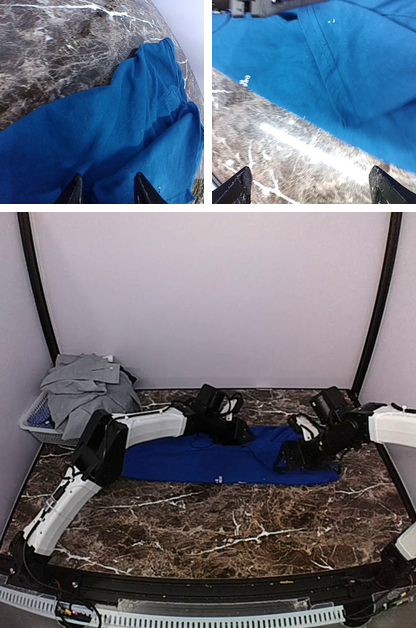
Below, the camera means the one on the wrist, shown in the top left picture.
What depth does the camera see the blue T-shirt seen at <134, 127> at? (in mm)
Approximately 135 mm.

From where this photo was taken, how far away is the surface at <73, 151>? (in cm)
Approximately 9.6 cm.

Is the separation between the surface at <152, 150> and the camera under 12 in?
Yes.

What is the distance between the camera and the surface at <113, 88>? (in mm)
Approximately 134 mm.

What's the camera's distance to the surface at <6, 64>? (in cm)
Approximately 8.5 cm.

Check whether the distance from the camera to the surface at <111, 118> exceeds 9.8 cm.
Yes.

